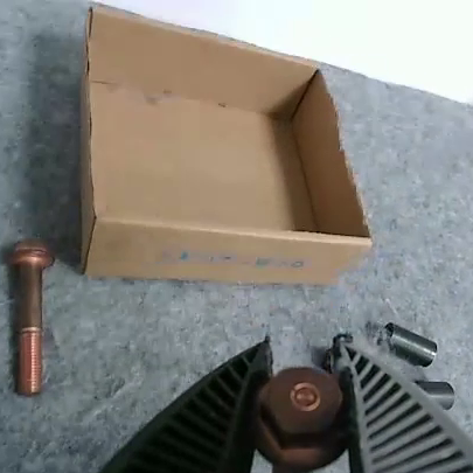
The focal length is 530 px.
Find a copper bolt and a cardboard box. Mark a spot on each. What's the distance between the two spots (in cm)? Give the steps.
Copper bolt: pixel (33, 257), depth ≈ 25.6 cm
Cardboard box: pixel (216, 175), depth ≈ 35.1 cm
Difference across the image ≈ 9.2 cm
Depth difference = 35.1 - 25.6 = 9.5 cm
Total distance = √(difference across the image² + depth difference²) = √(9.2² + 9.5²) = 13.2 cm
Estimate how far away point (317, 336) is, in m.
0.321
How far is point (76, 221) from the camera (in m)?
0.290
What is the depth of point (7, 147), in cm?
29.4
